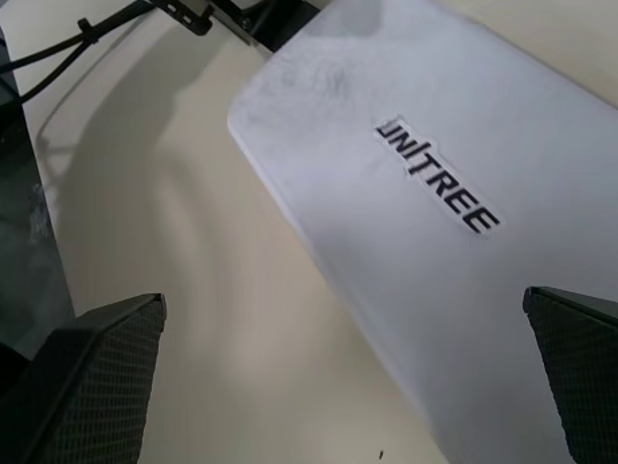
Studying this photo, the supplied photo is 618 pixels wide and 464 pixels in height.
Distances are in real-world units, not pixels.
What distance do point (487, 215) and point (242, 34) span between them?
0.18 metres

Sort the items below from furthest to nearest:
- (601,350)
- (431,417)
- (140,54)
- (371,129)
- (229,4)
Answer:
1. (140,54)
2. (229,4)
3. (371,129)
4. (431,417)
5. (601,350)

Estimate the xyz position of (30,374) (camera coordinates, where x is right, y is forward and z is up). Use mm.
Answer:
(-35, 65, -18)

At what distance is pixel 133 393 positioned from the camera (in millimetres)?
83

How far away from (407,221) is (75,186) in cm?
25.1

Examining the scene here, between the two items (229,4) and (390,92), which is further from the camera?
(229,4)

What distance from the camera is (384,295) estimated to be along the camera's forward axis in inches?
5.56

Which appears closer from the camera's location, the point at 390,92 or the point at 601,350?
the point at 601,350

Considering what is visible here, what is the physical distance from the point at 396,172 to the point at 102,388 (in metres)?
0.11

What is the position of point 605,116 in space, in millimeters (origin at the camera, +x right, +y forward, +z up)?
(80, 145, 31)

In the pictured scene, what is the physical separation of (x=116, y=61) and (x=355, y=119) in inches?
10.02

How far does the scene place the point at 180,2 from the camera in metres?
0.23

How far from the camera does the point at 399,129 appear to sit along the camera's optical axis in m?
0.17

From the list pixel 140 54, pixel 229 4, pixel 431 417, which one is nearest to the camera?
pixel 431 417

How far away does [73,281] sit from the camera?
28.5 cm

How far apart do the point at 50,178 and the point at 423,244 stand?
29.0cm

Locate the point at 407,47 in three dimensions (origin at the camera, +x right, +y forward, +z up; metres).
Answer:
(0.034, 0.184, 0.063)

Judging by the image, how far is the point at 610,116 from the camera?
0.14m

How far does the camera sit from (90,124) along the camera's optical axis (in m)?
0.35

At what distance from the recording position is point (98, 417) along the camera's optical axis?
6.8 cm

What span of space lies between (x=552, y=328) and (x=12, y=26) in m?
0.58

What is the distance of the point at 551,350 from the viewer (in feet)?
0.30
